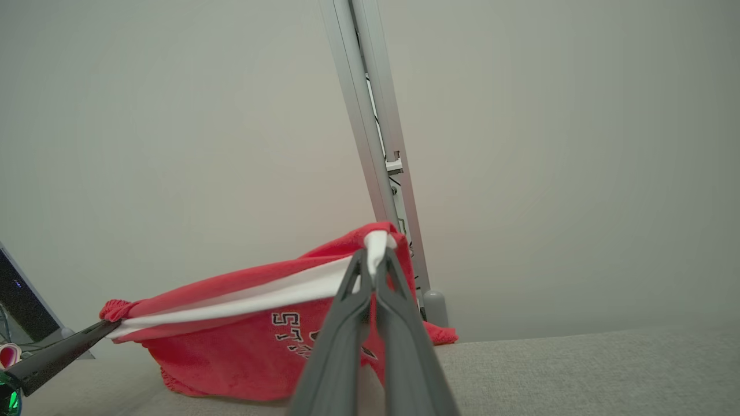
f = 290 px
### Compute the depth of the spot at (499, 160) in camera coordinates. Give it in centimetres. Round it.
roughly 42 cm

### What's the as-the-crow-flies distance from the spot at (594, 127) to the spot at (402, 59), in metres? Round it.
roughly 0.28 m

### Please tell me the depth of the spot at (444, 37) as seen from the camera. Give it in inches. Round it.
roughly 15 in

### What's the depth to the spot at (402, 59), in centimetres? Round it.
roughly 39 cm

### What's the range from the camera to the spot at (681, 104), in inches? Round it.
roughly 13 in

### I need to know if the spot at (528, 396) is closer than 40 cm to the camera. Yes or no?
yes

